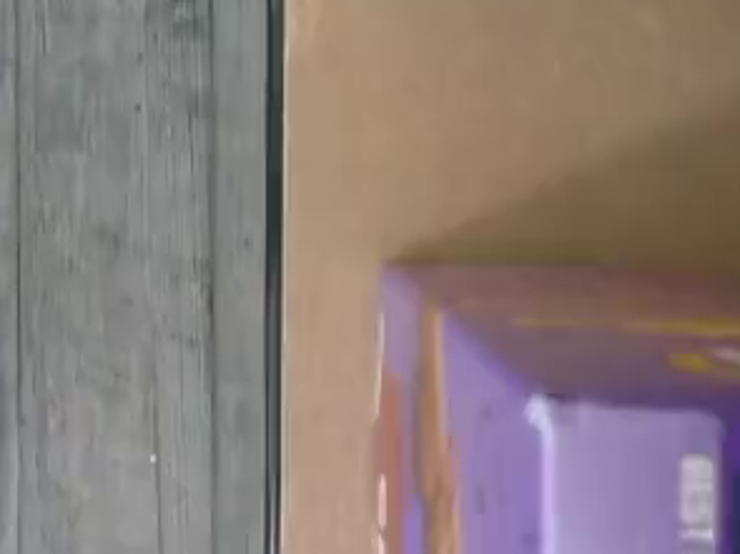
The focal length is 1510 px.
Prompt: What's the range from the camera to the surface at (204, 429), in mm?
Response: 376

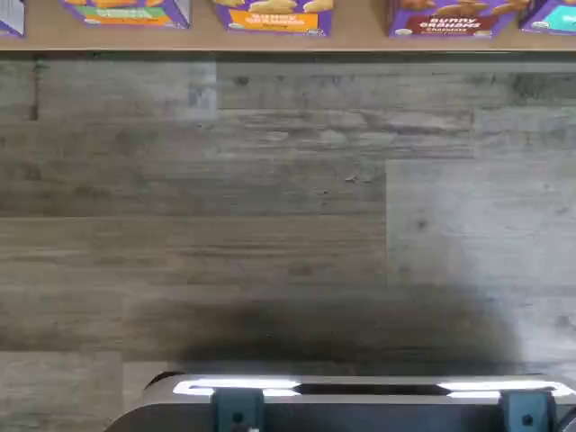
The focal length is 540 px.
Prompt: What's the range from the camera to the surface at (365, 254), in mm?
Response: 794

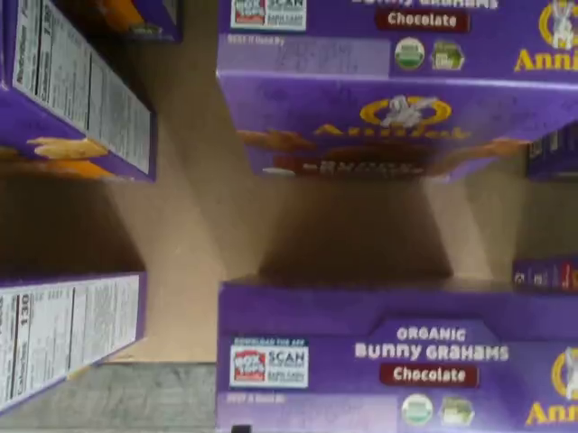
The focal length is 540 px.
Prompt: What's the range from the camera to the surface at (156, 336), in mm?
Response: 372

